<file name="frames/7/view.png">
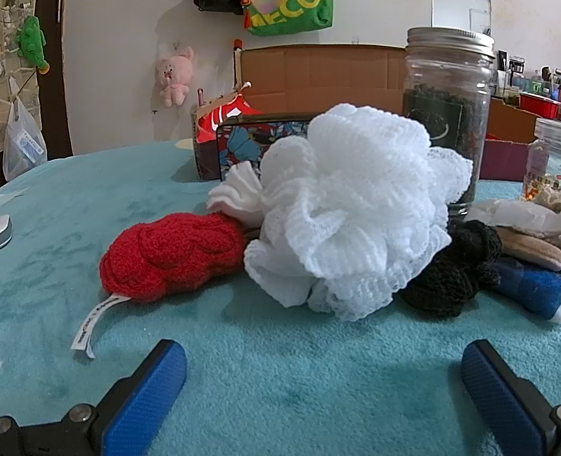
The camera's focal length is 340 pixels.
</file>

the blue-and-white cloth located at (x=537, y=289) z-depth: 110 mm
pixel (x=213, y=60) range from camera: 1289 mm
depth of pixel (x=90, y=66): 1310 mm
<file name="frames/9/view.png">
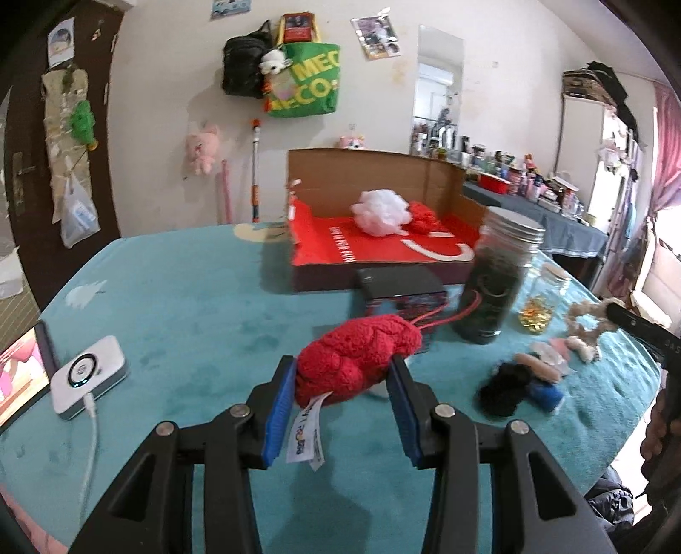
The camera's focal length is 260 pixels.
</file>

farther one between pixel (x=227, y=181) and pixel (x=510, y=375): Pixel (x=227, y=181)
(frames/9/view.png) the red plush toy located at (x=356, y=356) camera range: 114 mm
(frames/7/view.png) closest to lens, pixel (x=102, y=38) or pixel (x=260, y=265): Pixel (x=260, y=265)
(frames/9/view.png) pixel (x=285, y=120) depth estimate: 1069 mm
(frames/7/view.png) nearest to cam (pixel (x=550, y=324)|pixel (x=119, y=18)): Pixel (x=550, y=324)
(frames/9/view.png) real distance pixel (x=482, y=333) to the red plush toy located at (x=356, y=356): 176 mm
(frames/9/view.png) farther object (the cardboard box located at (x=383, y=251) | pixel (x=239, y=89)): Pixel (x=239, y=89)
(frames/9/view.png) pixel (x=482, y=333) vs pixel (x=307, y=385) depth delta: 119 mm
